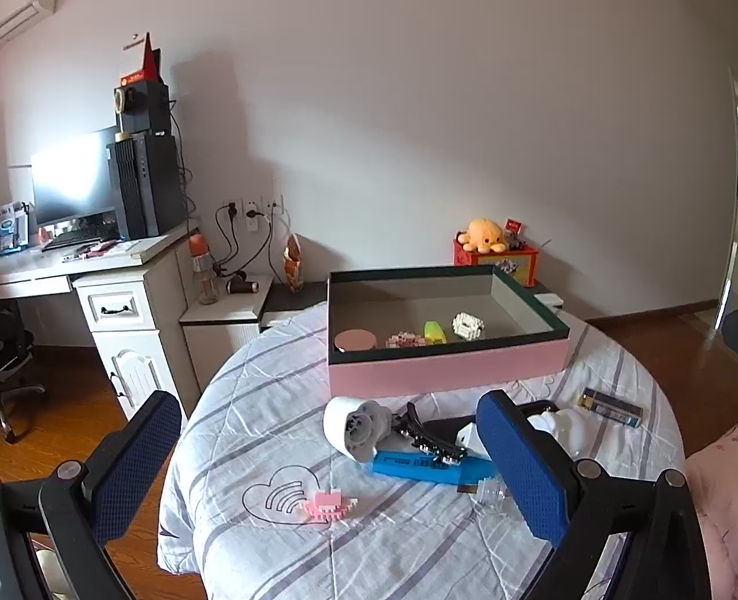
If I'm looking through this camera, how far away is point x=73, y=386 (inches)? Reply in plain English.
In camera coordinates, point x=73, y=386 has a depth of 52.0 in.
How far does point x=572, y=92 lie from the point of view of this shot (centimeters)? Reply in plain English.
From the viewpoint of this photo, point x=572, y=92 is 132.9 cm away.
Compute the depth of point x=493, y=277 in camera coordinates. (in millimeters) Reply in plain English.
Point x=493, y=277 has a depth from the camera of 581 mm.
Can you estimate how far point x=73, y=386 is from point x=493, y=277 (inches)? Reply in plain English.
Going straight from point x=493, y=277 to point x=73, y=386 covers 75.6 in.
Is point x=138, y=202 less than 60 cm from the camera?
no
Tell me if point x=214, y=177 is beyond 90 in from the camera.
no
